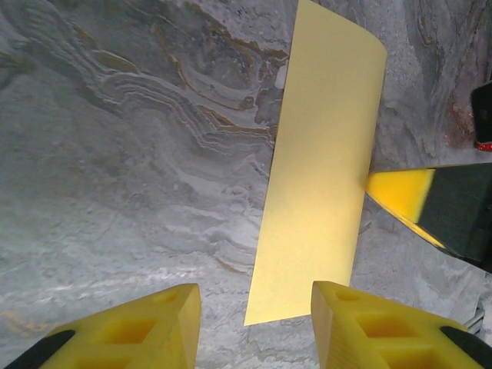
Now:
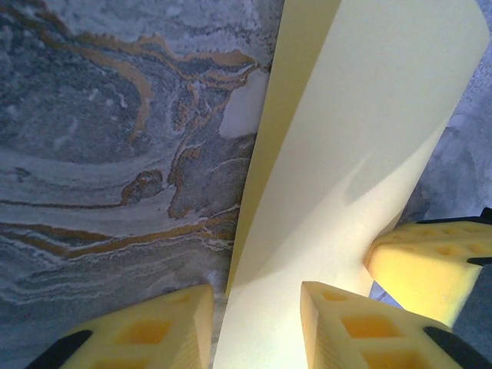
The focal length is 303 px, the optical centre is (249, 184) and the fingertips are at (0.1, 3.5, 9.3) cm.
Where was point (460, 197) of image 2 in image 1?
[411, 162]
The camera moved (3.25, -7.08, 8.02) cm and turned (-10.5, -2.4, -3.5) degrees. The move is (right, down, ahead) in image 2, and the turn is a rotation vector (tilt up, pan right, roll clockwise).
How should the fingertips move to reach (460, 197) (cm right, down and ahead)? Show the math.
Match in image 1: (411, 162)
Lens distortion: small
With the camera's turn undone = (411, 162) rotated by (10.5, 2.4, 3.5) degrees = (435, 115)
Parallax in y = 115 - 197 = -82 px
Pixels from centre = 115 - 184 = -69 px
Depth = (focal length · move down - pixels from centre · move ahead) / parallax = (303 · (-7.08) - (-69) · 8.02) / (-82) = (-2145.24 - (-553.38)) / (-82) = -1591.86 / (-82) = 19.4 cm
Right of the camera ≈ 13.7 cm
Down from the camera ≈ 0.8 cm
Offset = (right, down, depth) - fingertips = (13.7, 0.8, 19.4) - (0.1, 3.5, 9.3) = (13.6, -2.7, 10.1) cm
Is that point where the fingertips would close? no
